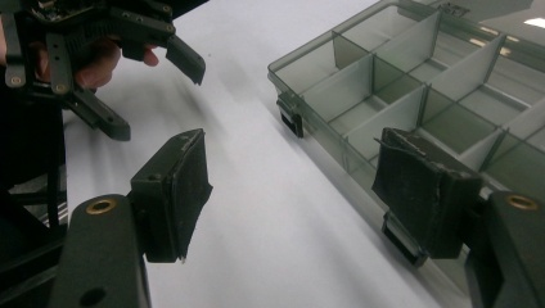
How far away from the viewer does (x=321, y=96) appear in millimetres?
203

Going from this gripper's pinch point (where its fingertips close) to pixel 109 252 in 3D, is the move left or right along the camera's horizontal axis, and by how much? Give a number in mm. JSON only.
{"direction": "left", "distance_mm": 42}

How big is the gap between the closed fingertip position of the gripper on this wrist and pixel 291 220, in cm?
8.4

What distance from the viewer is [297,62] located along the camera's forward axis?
0.756ft

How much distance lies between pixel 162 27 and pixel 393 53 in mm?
183

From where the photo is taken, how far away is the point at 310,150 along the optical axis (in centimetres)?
21.7

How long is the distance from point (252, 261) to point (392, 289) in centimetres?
8.3

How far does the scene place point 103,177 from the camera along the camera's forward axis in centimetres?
26.8

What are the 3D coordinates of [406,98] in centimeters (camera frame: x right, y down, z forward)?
(8.2, -3.4, 16.9)

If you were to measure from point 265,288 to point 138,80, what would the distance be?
0.308m

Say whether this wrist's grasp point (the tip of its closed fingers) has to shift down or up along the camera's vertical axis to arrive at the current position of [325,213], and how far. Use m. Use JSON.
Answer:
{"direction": "down", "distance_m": 0.031}

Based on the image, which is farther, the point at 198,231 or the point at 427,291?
the point at 198,231

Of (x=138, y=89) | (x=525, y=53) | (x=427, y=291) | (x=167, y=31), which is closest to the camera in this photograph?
(x=427, y=291)

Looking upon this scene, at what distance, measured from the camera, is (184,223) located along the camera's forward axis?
0.079 m

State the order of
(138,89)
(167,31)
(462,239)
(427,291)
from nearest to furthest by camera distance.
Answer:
(462,239) → (427,291) → (167,31) → (138,89)

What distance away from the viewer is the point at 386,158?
94 millimetres

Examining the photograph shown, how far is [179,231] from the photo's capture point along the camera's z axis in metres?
0.075

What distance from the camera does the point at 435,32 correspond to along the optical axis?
0.217 meters

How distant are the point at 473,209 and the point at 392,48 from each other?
0.170 meters

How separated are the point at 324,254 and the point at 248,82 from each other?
0.189m

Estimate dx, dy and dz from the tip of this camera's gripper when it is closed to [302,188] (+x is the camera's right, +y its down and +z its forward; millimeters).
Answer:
(13, 16, 88)

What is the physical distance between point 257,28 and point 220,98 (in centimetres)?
12.1

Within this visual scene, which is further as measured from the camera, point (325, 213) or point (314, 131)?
point (314, 131)

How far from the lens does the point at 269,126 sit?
0.244 meters

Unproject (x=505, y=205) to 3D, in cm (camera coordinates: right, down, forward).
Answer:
(5.3, 1.2, 6.3)

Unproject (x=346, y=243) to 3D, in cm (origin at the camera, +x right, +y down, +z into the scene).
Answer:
(4.6, 5.4, 16.9)
